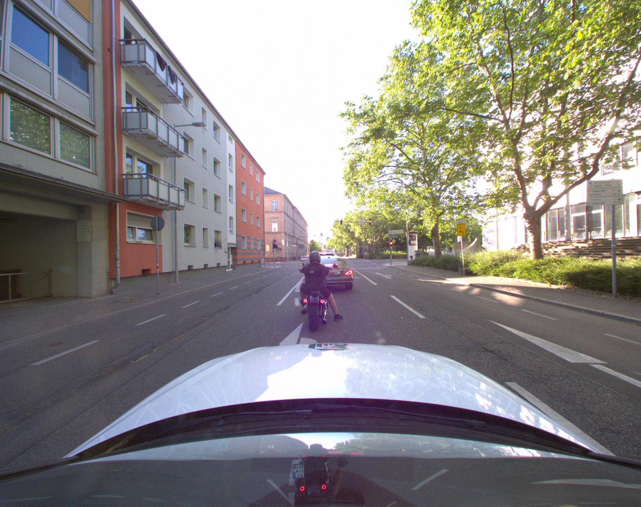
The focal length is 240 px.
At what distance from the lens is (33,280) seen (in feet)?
29.9

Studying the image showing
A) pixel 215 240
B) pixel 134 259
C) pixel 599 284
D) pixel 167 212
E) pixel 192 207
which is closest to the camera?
pixel 599 284

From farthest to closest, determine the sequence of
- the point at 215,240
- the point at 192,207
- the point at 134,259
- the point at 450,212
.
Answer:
the point at 450,212 → the point at 215,240 → the point at 192,207 → the point at 134,259

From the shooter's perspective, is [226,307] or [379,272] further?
[379,272]

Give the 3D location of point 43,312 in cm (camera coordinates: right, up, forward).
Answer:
(-787, -166, 670)

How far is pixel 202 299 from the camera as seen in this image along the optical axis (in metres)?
8.80

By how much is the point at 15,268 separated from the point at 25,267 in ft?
1.33

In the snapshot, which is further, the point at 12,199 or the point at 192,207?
the point at 192,207

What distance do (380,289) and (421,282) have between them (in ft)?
12.2

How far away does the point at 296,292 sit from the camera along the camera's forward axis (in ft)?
31.7

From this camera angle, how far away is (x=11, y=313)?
6585 millimetres

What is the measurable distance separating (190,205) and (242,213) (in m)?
10.1

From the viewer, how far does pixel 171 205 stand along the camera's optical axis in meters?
11.5

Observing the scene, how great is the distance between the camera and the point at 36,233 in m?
9.07

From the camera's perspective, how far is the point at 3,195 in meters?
6.84

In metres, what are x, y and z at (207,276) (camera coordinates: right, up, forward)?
(-8.40, -1.70, 17.12)

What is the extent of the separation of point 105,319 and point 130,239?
19.2ft

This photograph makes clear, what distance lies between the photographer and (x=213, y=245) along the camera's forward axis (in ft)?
58.1

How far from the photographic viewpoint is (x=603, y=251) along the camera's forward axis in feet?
45.8

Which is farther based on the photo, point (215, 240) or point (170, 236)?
point (215, 240)

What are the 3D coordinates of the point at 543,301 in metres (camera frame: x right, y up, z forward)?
(6.88, -1.52, 7.53)

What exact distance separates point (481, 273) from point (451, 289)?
17.2 feet

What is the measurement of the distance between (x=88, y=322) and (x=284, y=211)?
46.0 m
